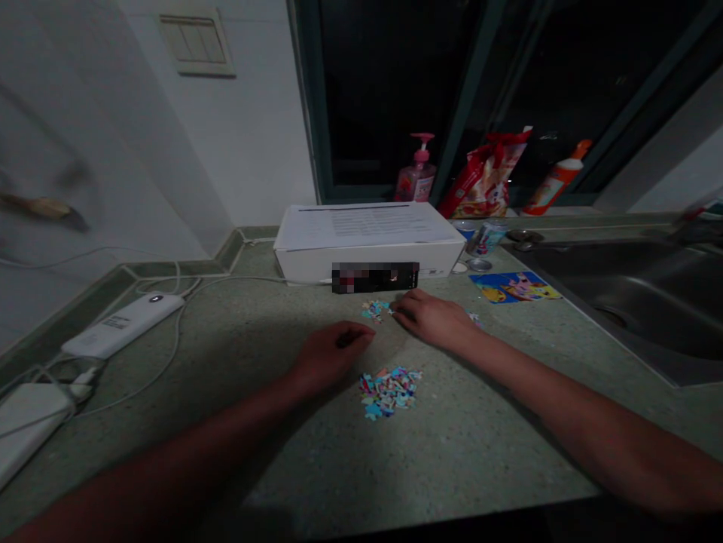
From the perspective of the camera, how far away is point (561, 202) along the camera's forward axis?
819 mm

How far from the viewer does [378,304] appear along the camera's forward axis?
436 millimetres

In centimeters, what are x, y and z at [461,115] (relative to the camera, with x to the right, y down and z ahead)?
(23.8, -48.7, 54.7)

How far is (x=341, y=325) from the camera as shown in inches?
12.54

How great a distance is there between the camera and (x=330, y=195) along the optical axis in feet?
2.234

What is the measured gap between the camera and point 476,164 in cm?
57.2

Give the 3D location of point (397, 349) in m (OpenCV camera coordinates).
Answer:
(0.057, 0.161, 0.366)

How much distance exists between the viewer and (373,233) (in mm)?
441

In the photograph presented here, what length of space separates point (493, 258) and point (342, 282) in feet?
1.300

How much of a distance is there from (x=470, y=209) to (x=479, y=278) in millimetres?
262

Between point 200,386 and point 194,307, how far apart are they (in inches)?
7.34

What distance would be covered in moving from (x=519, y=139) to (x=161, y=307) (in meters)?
0.889

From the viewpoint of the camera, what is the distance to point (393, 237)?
0.428m

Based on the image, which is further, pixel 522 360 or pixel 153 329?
pixel 153 329

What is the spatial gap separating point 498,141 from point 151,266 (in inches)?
32.85

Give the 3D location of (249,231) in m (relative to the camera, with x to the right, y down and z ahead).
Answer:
(-0.306, -0.146, 0.637)

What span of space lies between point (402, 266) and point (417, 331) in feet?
0.541

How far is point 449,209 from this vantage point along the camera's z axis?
656 millimetres

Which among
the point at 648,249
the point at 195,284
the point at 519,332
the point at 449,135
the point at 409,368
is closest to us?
the point at 409,368

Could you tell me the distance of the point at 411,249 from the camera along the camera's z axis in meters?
0.425

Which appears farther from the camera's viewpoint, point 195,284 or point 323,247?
point 195,284

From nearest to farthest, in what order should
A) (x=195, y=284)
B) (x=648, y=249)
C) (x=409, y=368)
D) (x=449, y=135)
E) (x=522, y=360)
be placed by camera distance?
(x=522, y=360) < (x=409, y=368) < (x=195, y=284) < (x=449, y=135) < (x=648, y=249)
